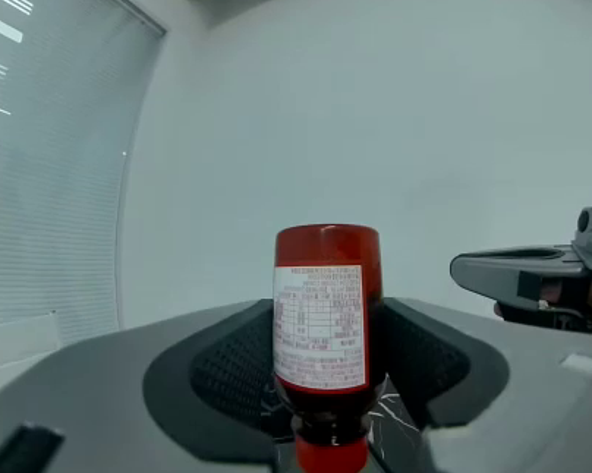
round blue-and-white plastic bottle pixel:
No round blue-and-white plastic bottle visible.
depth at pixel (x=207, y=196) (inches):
42
